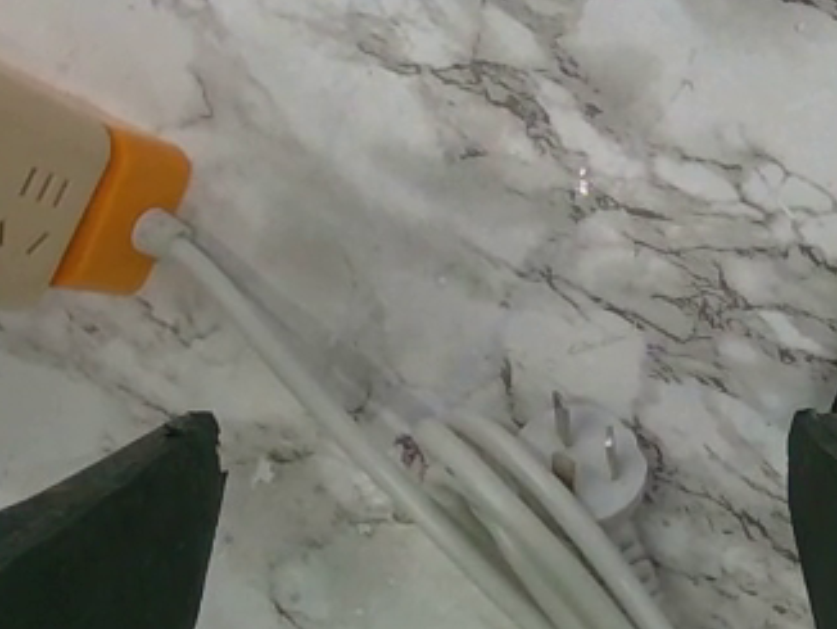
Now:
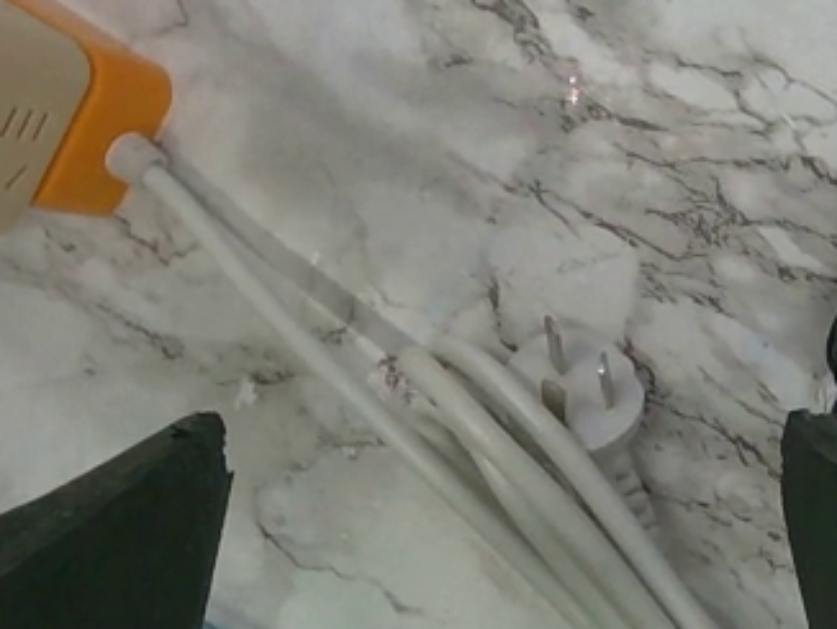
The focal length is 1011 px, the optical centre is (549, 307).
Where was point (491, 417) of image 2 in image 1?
[510, 495]
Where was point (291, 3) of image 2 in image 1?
[313, 98]
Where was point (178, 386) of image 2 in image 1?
hidden
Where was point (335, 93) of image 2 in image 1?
[354, 183]
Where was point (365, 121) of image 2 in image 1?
[383, 210]
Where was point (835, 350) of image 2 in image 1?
hidden
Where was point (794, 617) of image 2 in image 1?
out of view
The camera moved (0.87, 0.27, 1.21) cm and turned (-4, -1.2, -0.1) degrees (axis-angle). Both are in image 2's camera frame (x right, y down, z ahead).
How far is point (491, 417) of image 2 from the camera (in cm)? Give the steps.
Same point in image 1: (510, 495)
Lens distortion: small
Corrected for the turn = (510, 495) rotated by (4, 1.2, 0.1) degrees = (531, 423)
Parallax in x = 531 - 491 = 40 px
Pixels from centre = 531 - 549 = -18 px
Depth = (focal length · move right - pixels from centre · move ahead) / parallax = (1011 · 0.87 - (-18) · 1.21) / 40 = (879.57 - (-21.78)) / 40 = 901.35 / 40 = 22.5 cm
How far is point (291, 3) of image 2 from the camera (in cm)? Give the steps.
Same point in image 1: (313, 98)
Lens distortion: small
Corrected for the turn = (313, 98) rotated by (4, 1.2, 0.1) degrees = (332, 24)
Parallax in x = 332 - 291 = 41 px
Pixels from centre = 332 - 549 = -217 px
Depth = (focal length · move right - pixels from centre · move ahead) / parallax = (1011 · 0.87 - (-217) · 1.21) / 41 = (879.57 - (-262.57)) / 41 = 1142.14 / 41 = 27.9 cm
